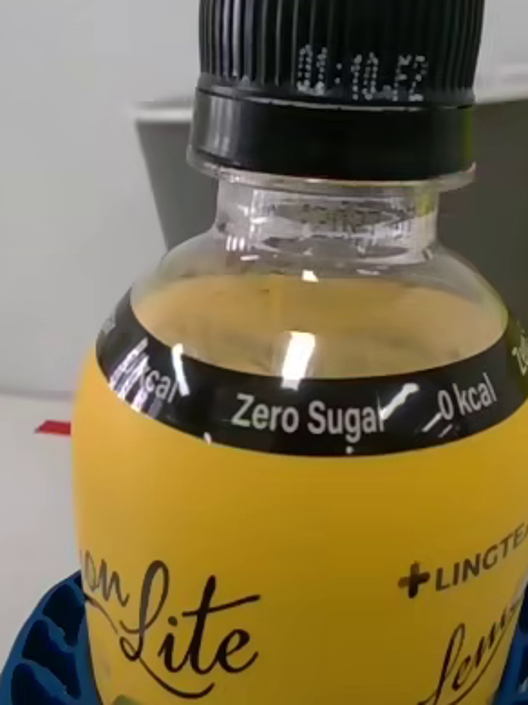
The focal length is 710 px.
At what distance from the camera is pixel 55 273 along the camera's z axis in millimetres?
526

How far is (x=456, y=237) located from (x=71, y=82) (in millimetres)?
311

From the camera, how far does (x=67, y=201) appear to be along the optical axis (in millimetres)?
491

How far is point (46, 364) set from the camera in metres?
0.573

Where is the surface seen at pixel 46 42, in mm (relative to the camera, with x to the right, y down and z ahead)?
(-136, -194, 441)

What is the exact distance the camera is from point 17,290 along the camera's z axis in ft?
1.789

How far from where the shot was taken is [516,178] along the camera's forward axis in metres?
0.231

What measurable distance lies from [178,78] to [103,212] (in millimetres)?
111

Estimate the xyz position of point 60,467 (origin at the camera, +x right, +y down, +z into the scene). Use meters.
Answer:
(-0.139, 0.079, 0.495)

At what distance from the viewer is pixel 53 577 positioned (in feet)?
1.275

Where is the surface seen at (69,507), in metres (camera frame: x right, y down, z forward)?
(-0.121, 0.096, 0.450)

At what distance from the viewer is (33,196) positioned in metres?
0.498

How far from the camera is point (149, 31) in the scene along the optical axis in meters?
0.413

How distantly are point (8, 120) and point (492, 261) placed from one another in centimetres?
36.4

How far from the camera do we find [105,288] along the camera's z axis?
0.519 m
